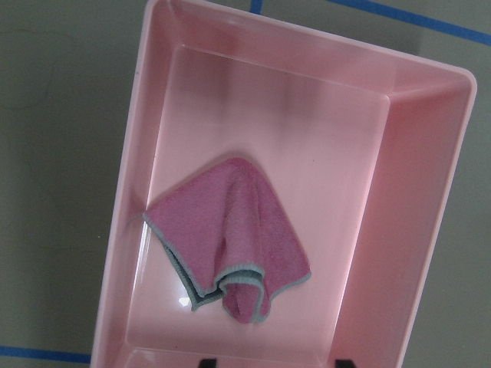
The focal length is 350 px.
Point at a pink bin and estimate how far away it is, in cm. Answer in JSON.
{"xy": [351, 126], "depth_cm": 35.8}
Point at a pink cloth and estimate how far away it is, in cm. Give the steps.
Location: (224, 230)
Edges: (194, 178), (267, 314)
Size in pixels = √((267 - 194)² + (314 - 178)²) = 154 px
Real size ≈ 16.3 cm
Depth = focal length · real size / size in pixels = 350 · 16.3 / 154 = 37.0 cm
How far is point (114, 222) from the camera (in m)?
0.242
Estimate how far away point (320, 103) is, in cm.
35.0
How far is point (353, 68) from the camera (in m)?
0.302
